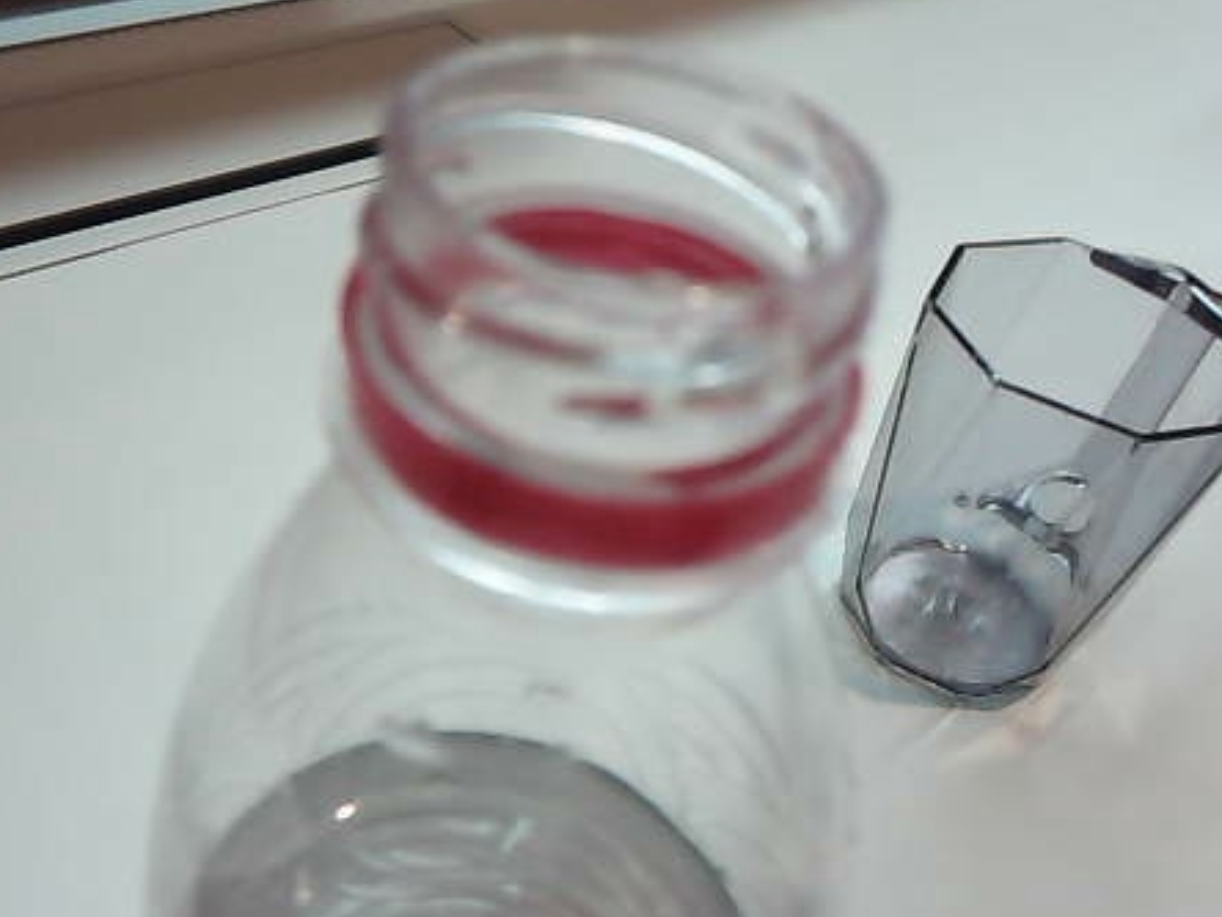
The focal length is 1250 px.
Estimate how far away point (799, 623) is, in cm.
34.9
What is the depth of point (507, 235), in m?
0.474
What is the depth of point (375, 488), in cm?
36.8
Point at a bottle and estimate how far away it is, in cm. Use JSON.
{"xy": [540, 648], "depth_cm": 33.1}
